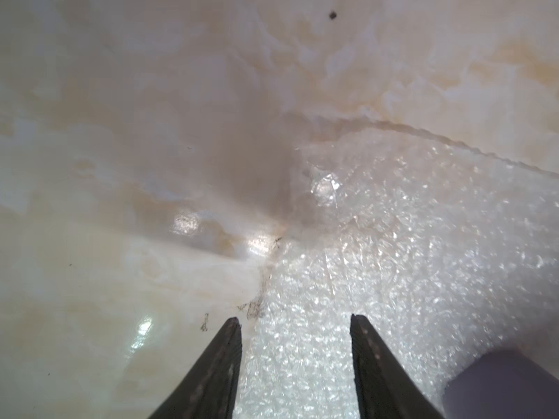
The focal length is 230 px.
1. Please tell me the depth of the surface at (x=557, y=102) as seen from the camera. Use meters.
~0.105 m
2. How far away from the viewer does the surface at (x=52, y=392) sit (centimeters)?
~14.3 cm
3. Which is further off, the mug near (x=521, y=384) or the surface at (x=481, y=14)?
the mug near (x=521, y=384)
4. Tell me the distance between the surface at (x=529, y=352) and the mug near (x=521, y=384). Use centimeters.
~5.2 cm
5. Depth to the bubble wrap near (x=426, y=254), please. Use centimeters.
~13.0 cm
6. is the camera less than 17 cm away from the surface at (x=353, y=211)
yes
